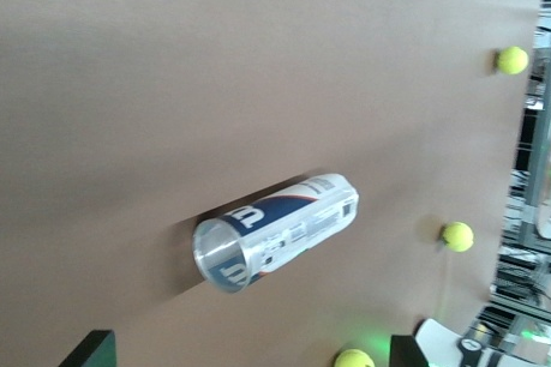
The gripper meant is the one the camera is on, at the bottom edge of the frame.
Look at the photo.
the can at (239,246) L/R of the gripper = Left
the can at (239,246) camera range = 43cm
